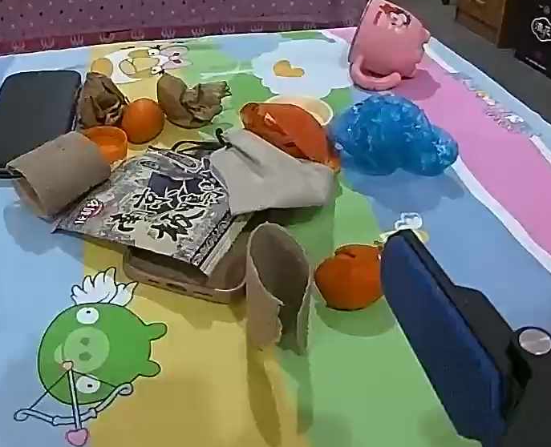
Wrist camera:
depth reading for the spot at (x=317, y=75):
49.8 cm
distance to the spot at (x=439, y=179) minus distance to the spot at (x=168, y=364):
13.5 cm
range to the spot at (x=258, y=422):
22.3 cm
depth at the spot at (x=431, y=52):
56.2 cm
